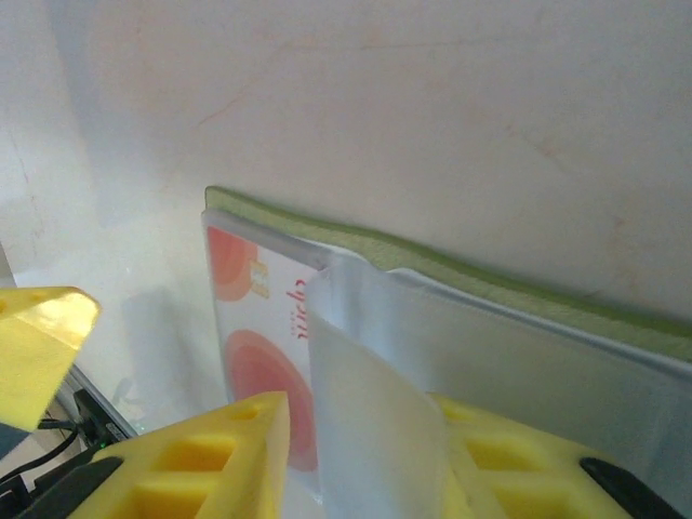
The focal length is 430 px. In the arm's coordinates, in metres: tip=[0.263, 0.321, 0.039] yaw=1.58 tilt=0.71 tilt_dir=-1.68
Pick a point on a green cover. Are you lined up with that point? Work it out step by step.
Green cover: pixel (656, 334)
Spot straight below the gripper: (395, 374)
Gap right in the picture ~ 0.047 m
Gap up in the picture ~ 0.028 m
Picture right, in the arm's axes = (cos(yaw), sin(yaw)) = (cos(1.58), sin(1.58)) = (-0.009, 1.000)
Picture up, in the arm's axes = (-sin(yaw), cos(yaw)) = (-1.000, -0.009)
Move = gap right * picture right + gap up * picture up = 0.047 * (-0.009, 1.000) + 0.028 * (-1.000, -0.009) = (-0.028, 0.047) m
New position = tip + move = (0.263, 0.321) + (-0.028, 0.047) = (0.235, 0.368) m
Distance to move = sqrt((-0.028)**2 + 0.047**2) = 0.055 m
Lined up (within 0.02 m)? 0.055 >= 0.02, so no
